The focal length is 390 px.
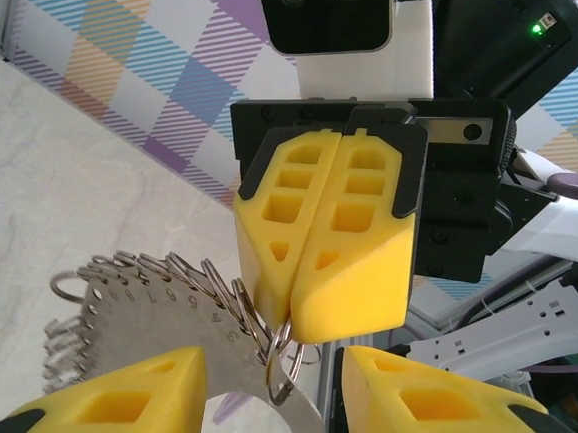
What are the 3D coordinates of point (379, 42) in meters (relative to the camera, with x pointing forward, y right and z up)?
(0.130, 0.030, 0.057)

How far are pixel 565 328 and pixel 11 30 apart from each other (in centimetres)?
88.4

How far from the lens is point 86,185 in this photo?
546mm

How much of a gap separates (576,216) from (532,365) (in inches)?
11.33

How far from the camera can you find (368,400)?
0.072 metres

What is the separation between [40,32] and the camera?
638mm

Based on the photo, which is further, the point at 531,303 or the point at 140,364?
the point at 531,303

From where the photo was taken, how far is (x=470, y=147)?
0.145m

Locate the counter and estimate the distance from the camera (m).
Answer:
(38,177), 0.507 m

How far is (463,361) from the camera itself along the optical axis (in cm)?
45.3

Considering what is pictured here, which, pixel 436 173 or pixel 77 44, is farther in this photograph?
pixel 77 44

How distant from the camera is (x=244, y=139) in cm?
16.1

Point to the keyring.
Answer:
[279, 374]

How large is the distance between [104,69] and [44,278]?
1.309ft

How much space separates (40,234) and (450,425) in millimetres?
517

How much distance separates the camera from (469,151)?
5.75 inches

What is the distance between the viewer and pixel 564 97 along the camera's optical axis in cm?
58.4

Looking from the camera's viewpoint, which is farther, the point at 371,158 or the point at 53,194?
the point at 53,194

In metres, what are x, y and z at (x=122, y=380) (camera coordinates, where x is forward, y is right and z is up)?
(0.072, -0.031, -0.031)
